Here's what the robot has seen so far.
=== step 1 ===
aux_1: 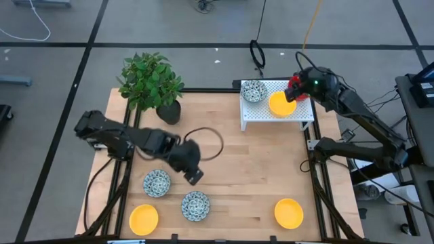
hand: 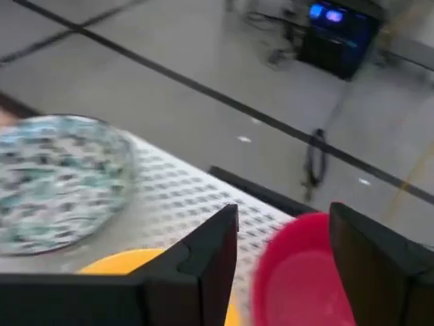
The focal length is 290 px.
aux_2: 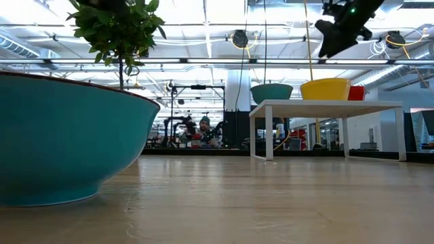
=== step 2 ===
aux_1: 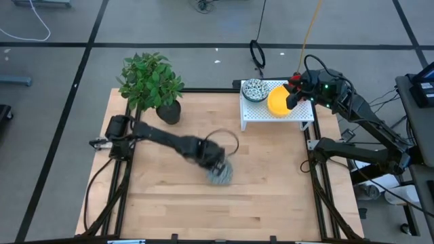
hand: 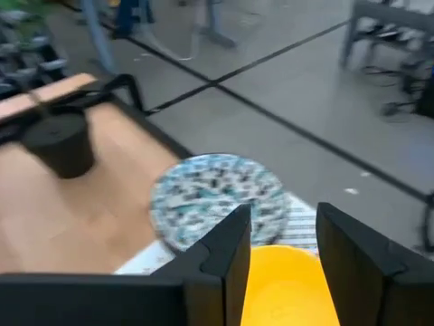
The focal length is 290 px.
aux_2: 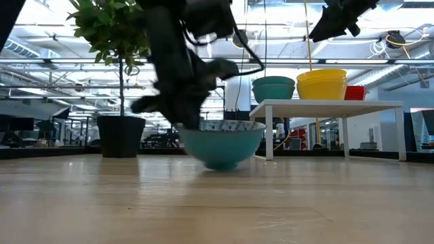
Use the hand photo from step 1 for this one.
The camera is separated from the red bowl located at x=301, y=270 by 23.5cm.
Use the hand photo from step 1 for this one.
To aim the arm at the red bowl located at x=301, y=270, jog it 2.9cm to the right and 10.8cm down.
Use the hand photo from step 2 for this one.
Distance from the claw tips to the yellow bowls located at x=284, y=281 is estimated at 13.7cm.
